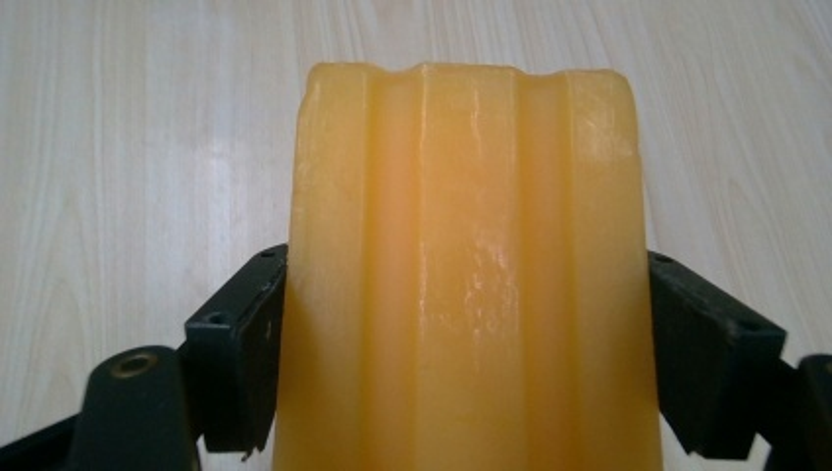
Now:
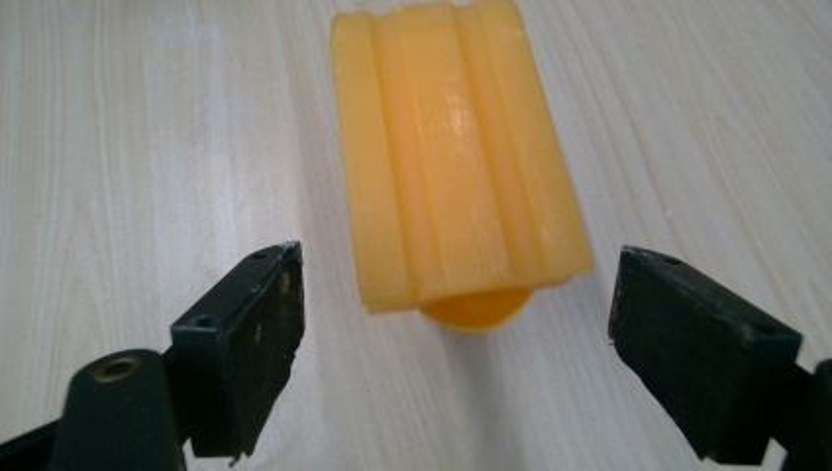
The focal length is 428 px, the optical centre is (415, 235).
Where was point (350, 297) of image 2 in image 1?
hidden
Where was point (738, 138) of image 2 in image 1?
[748, 205]
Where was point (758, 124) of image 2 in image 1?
[770, 193]
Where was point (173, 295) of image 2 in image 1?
[160, 307]
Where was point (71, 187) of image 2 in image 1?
[61, 179]
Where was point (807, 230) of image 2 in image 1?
[801, 308]
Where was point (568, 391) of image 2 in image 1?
hidden
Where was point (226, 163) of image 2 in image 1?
[226, 172]
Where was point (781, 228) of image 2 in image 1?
[776, 303]
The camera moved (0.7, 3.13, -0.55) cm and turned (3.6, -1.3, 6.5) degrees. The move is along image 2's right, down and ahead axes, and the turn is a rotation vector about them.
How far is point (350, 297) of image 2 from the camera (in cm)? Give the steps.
Match in image 1: hidden, so can't triangulate
Estimated depth ≈ 20.9 cm
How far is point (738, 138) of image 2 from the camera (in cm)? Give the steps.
Match in image 1: (748, 205)
Lens distortion: small
With the camera's turn undone = (748, 205) rotated by (-3.6, 1.3, -6.5) degrees = (758, 193)
Parallax in y = 193 − 138 = 55 px
Pixels from centre = 193 − 235 = -42 px
Depth = (focal length × move down − pixels from centre × move ahead) / parallax = (428 × 3.13 − (-42) × (-0.55)) / 55 = (1339.64 − 23.1) / 55 = 1316.54 / 55 = 23.9 cm
